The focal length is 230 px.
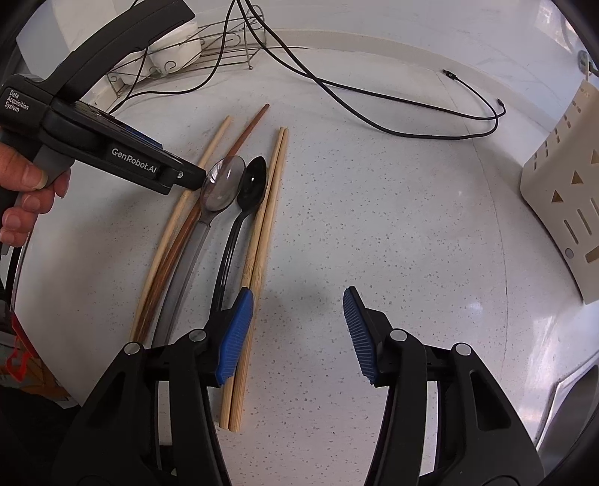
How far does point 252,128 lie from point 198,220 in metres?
0.11

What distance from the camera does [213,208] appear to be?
0.525 feet

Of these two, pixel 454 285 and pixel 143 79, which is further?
pixel 143 79

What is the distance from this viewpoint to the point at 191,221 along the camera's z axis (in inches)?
6.38

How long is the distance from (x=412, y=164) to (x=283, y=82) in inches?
7.40

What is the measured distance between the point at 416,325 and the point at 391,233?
0.07m

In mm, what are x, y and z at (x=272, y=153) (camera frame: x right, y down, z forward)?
(-21, -70, 186)

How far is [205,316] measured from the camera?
137 millimetres

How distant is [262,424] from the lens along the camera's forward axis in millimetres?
106

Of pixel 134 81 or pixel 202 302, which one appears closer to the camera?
pixel 202 302

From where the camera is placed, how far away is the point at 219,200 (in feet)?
0.53

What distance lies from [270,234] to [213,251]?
4.2 centimetres

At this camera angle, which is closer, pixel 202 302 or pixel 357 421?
pixel 357 421

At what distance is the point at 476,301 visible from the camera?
128 millimetres

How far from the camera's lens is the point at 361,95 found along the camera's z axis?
0.22 metres

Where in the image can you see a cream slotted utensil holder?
(562,194)

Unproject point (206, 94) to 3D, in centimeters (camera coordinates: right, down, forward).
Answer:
(-12.0, -18.7, 24.5)

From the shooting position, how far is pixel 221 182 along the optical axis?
0.17 m
